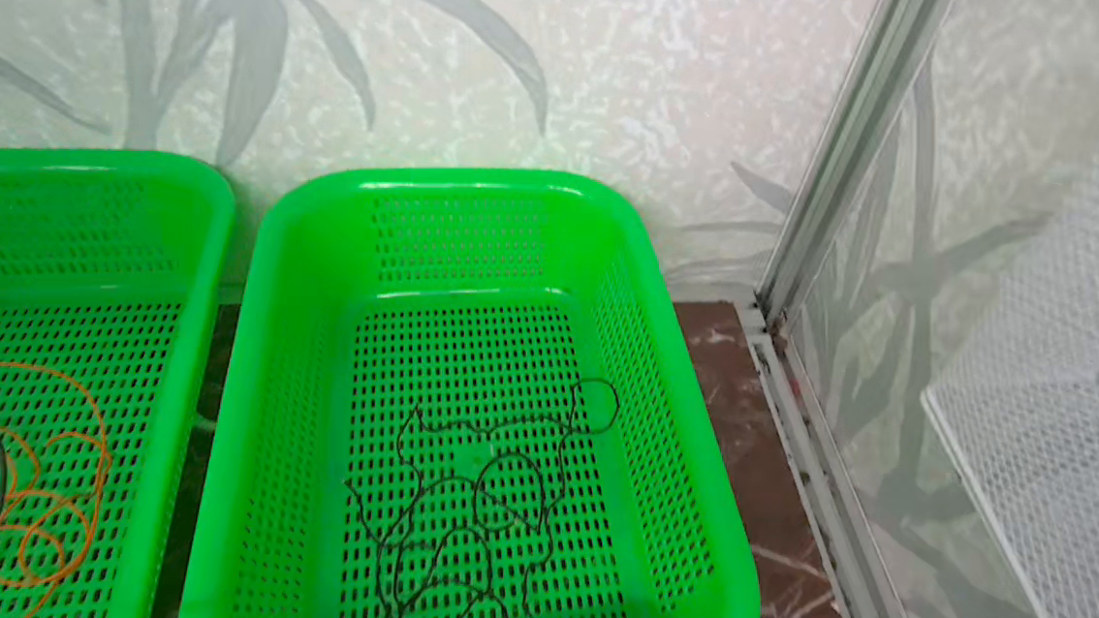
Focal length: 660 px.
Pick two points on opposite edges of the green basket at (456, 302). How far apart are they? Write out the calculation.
Real span ~ 26.7 cm
Edge pixels: (200, 519), (705, 408)
Apparent span = sqrt((705 - 200)**2 + (519 - 408)**2) = 517 px
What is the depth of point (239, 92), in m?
0.448
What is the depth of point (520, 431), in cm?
47.3
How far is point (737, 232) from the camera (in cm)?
60.0
